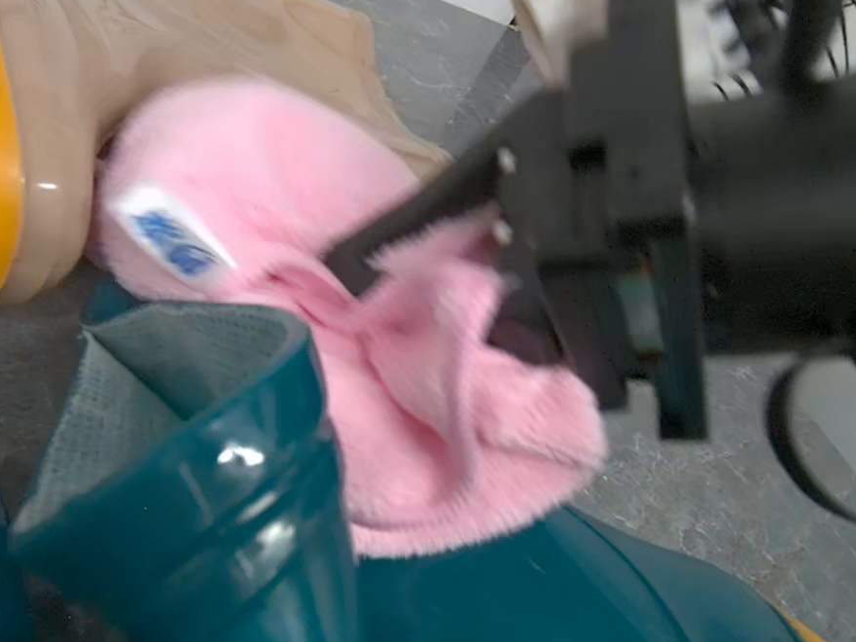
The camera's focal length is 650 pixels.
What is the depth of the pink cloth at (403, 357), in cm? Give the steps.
True size ≈ 15.8 cm
Endpoints: (166, 91), (542, 513)
Size in pixels = √((542 − 166)² + (513 − 91)²) = 565 px
Distance = focal length × true size ÷ size in pixels = 650 × 15.8 ÷ 565 = 18.2 cm
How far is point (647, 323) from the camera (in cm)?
12.7
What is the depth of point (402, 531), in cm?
15.9
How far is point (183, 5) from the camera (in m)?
0.304
